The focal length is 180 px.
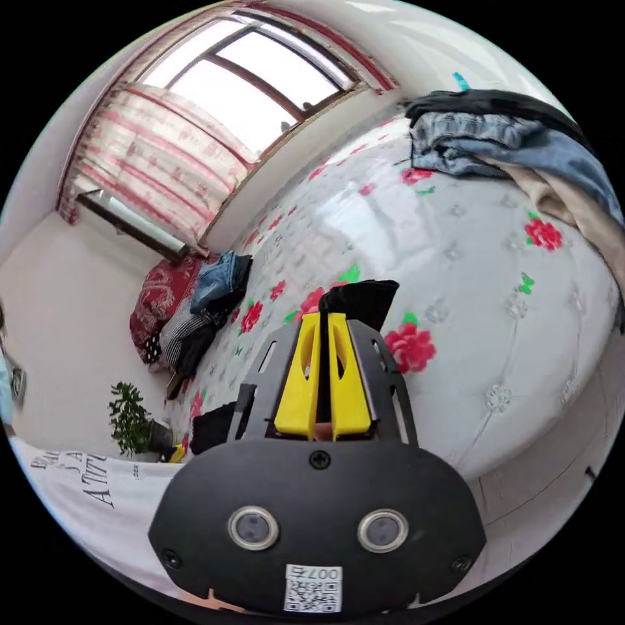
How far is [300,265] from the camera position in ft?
2.847

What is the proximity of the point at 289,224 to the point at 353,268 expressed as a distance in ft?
3.147

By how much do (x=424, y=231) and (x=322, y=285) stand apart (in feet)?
1.301

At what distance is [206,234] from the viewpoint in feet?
7.615

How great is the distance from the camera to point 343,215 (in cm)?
82.3

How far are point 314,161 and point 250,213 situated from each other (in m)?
1.207

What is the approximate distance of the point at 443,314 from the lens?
340 mm

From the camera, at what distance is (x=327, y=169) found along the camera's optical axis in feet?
4.974

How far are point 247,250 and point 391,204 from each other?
1654mm

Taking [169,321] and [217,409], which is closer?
[217,409]

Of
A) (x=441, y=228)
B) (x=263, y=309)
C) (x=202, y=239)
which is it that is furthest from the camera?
(x=202, y=239)

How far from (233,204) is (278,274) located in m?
2.058

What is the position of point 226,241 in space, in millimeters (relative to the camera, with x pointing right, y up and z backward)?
(-1364, 1218, -2547)

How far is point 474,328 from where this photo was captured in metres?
0.281

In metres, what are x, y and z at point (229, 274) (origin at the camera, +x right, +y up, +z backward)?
(-0.603, 0.322, -1.211)

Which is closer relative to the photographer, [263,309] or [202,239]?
[263,309]

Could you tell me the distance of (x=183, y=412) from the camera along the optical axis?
1225mm

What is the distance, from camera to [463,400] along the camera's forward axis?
0.245m

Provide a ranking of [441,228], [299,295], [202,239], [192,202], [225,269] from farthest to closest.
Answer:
1. [202,239]
2. [192,202]
3. [225,269]
4. [299,295]
5. [441,228]

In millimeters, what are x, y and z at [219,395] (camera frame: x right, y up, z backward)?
(-515, -413, -871)

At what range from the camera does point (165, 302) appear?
1664 millimetres

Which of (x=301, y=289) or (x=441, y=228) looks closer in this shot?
(x=441, y=228)

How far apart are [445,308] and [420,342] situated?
3.73 inches
